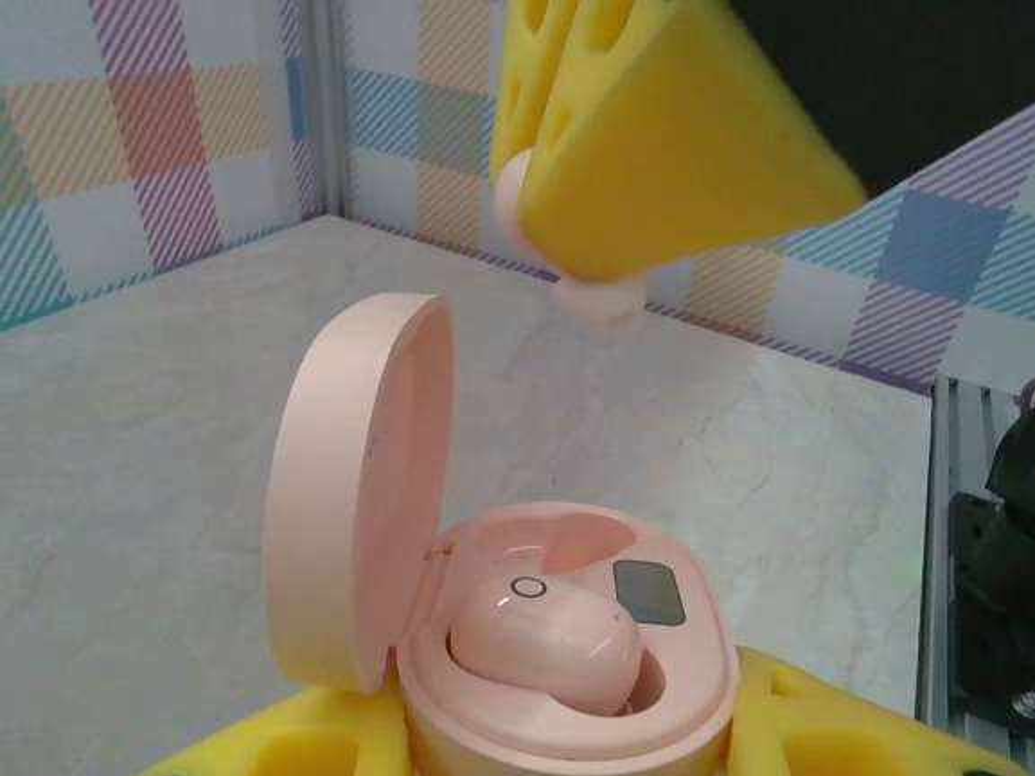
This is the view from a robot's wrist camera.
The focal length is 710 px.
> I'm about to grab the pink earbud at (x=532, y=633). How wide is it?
The pink earbud at (x=532, y=633): about 12 mm.
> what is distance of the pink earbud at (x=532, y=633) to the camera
Its depth is about 72 mm.
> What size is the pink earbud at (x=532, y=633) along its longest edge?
around 20 mm
